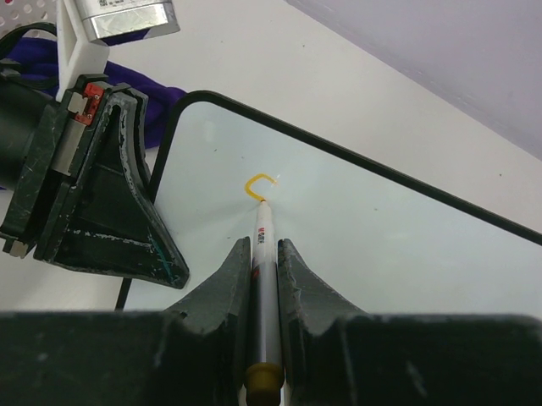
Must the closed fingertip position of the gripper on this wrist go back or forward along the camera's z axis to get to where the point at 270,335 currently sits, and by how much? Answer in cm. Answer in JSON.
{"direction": "back", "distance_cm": 6.0}

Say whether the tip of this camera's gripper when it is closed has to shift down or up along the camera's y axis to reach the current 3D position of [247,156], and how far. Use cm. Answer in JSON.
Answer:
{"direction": "up", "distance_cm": 4.3}

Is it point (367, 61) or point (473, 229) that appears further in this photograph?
point (367, 61)

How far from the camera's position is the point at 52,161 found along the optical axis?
16.6 centimetres

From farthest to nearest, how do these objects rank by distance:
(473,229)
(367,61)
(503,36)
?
(367,61) > (503,36) > (473,229)

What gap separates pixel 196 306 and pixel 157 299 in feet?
0.623

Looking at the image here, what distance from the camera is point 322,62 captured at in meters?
0.522

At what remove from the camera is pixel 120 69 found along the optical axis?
0.400 metres

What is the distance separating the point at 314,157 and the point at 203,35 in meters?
0.365

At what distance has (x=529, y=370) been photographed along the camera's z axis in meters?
0.031

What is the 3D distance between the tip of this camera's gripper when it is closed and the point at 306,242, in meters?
0.070

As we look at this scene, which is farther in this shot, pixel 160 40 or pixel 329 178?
pixel 160 40

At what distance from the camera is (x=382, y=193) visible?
195mm

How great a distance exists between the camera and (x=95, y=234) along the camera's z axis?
7.52 inches

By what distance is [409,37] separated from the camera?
0.527 m

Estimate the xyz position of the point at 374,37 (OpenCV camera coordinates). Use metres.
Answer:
(0.156, -0.249, 0.550)

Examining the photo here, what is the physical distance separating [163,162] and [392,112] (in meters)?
0.395

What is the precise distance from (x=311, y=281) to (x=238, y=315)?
0.028m

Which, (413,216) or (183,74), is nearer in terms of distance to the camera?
(413,216)

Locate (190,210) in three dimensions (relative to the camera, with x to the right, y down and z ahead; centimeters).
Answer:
(-4.9, 0.4, 22.1)

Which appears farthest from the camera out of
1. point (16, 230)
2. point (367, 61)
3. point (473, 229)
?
point (367, 61)

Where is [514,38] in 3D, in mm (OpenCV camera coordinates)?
(313, -212, 468)

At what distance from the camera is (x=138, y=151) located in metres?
0.207

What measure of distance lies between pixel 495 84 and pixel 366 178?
45.2 cm

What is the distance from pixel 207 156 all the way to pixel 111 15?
0.081 m

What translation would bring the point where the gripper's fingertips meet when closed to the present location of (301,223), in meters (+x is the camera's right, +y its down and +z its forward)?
(0.020, -0.005, 0.061)

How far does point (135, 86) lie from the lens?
0.396 m
